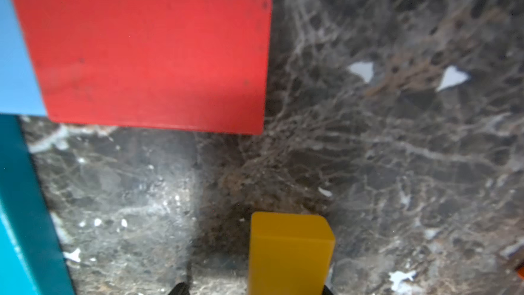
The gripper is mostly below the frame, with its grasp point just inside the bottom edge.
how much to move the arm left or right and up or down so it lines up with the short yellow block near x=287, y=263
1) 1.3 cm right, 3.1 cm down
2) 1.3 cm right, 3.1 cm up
2) 1.3 cm right, 3.1 cm up
